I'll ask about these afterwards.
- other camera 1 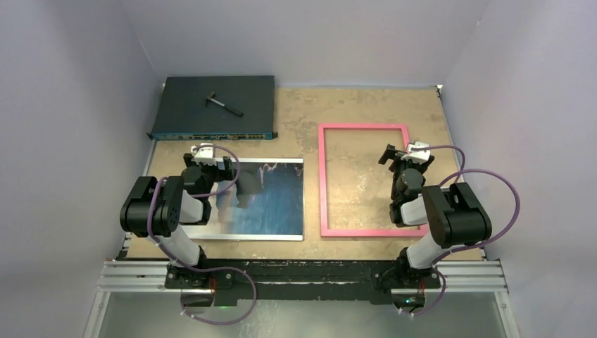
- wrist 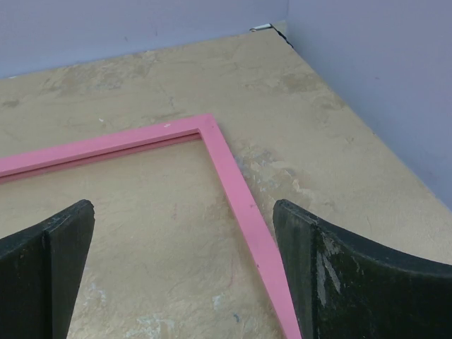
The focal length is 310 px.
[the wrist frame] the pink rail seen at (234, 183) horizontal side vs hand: Right
